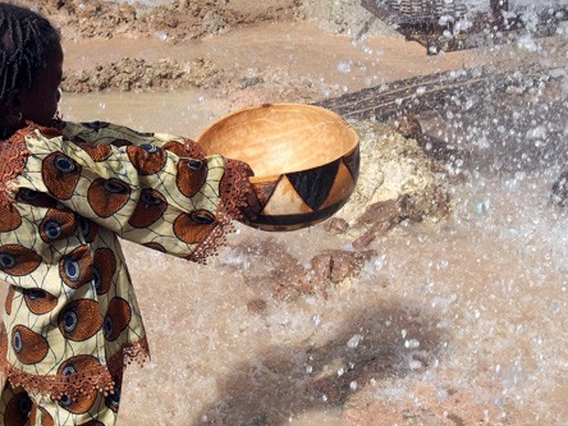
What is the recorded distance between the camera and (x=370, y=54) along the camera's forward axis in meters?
7.16

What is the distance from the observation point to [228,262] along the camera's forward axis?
4351mm

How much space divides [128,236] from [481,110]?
351 centimetres

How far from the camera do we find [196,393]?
11.6 ft

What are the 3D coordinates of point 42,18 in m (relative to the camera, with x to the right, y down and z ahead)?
(-0.55, -0.44, 2.14)

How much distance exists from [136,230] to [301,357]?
63.9 inches

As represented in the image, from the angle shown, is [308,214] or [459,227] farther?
[459,227]

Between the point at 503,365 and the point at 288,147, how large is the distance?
137cm

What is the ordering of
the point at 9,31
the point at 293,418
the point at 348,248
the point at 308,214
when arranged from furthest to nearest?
the point at 348,248, the point at 293,418, the point at 308,214, the point at 9,31

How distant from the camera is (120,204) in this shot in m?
2.17

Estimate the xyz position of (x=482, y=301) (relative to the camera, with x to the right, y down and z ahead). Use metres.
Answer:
(0.83, 0.37, 3.99)

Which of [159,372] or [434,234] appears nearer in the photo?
[159,372]

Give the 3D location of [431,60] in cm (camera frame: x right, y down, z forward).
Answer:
(108, -111, 687)

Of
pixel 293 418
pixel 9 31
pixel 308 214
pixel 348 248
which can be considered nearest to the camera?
pixel 9 31

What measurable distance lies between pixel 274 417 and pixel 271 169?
1.06 m

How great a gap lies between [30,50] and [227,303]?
216cm

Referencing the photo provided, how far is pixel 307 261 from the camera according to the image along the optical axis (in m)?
4.37

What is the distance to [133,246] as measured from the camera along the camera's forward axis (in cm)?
456

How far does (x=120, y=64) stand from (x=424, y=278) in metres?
3.40

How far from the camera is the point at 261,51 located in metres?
7.33

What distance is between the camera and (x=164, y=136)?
92.9 inches

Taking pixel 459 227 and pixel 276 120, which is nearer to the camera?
pixel 276 120

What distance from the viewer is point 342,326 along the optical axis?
3883 mm
